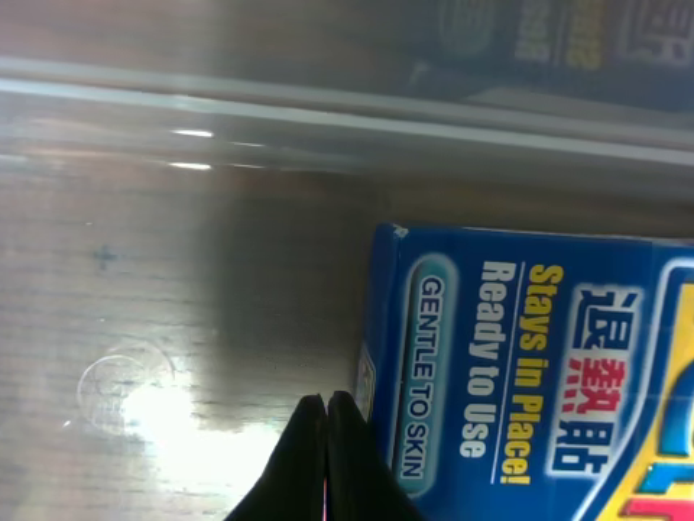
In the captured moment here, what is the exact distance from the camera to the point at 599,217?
0.115 meters

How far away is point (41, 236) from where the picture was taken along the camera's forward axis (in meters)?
0.106

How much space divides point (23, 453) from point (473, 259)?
0.388ft

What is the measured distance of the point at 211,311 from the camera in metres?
0.112

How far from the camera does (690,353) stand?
0.293 ft

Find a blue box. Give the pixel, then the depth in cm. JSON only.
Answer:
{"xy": [547, 377], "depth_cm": 8.8}

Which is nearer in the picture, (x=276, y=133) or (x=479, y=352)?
(x=479, y=352)

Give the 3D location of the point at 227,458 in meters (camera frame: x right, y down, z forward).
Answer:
(-0.030, 0.050, 0.118)

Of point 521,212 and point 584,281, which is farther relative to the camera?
point 521,212

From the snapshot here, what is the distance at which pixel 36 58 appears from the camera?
100mm

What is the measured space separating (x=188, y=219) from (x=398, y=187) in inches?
1.95

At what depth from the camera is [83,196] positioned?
0.346 feet

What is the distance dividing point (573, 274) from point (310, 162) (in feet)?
0.195

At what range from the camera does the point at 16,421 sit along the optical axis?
11.2 cm

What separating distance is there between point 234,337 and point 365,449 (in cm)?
5.4

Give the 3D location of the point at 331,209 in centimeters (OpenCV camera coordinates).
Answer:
(-0.4, -1.2, 11.0)

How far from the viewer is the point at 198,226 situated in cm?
10.8
